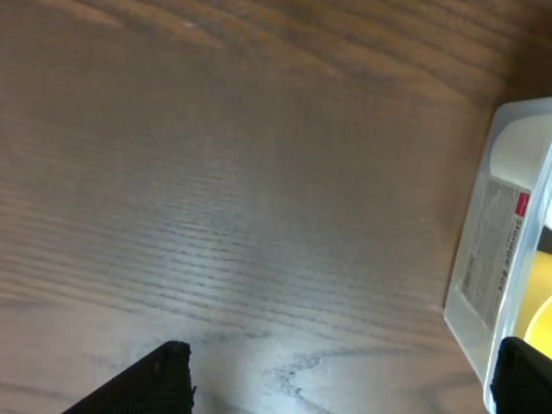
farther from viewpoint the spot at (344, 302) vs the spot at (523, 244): the spot at (344, 302)
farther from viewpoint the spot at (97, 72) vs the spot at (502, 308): the spot at (97, 72)
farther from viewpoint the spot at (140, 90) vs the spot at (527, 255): the spot at (140, 90)
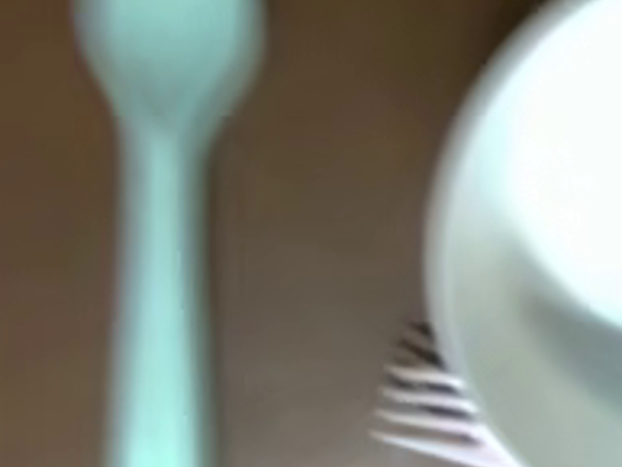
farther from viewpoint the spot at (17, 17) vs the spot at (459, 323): the spot at (17, 17)
